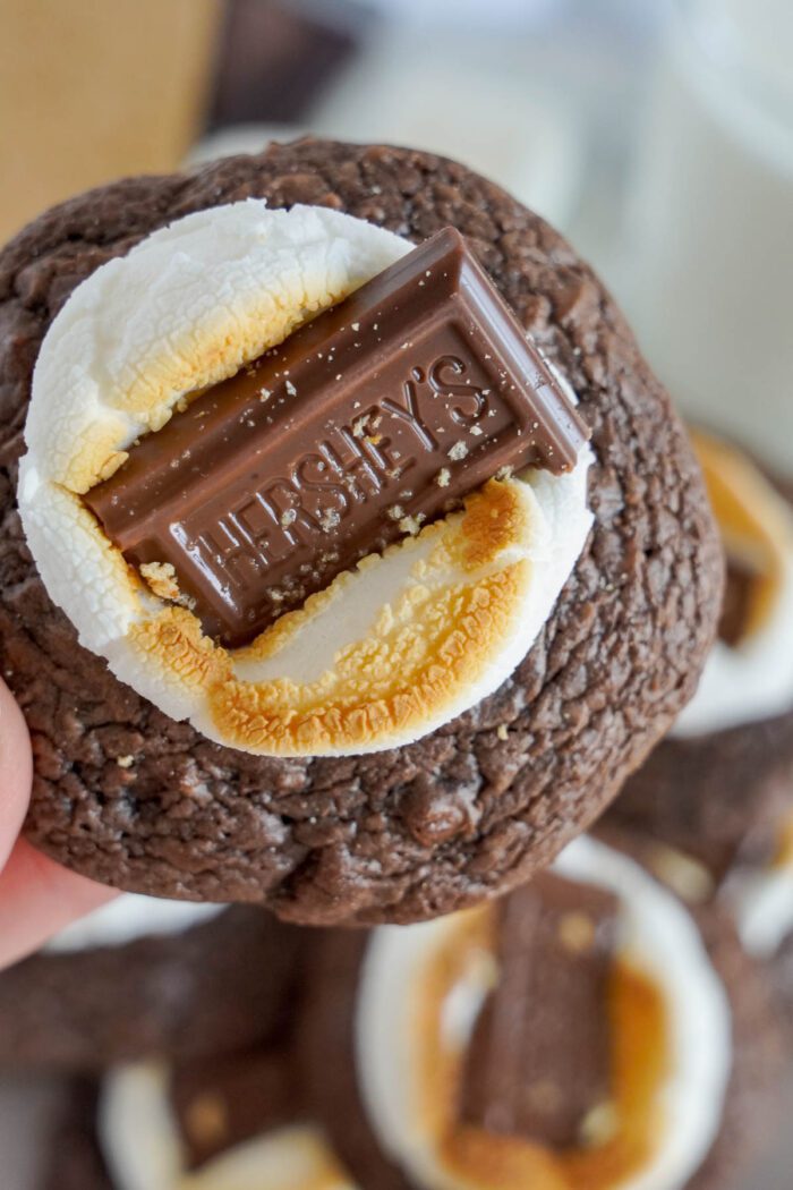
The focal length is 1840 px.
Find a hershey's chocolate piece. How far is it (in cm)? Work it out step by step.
Position in the image: (338, 442)
Opposite edges: (135, 563), (523, 334)
Size in the image = sqrt((523 - 135)**2 + (563 - 334)**2) = 451 px
Physical size ~ 3.4 cm
Depth = focal length * physical size / size in the image = 1840 * 3.4 / 451 = 13.9 cm
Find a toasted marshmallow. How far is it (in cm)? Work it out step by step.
Position in the image: (371, 610)
Opposite edges: (86, 281), (452, 714)
Size in the image = sqrt((452 - 86)**2 + (714 - 281)**2) = 567 px
Physical size ~ 4.3 cm
Depth = focal length * physical size / size in the image = 1840 * 4.3 / 567 = 14.0 cm
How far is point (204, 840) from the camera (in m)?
0.146
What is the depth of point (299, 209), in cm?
14.1
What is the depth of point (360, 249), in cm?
14.0
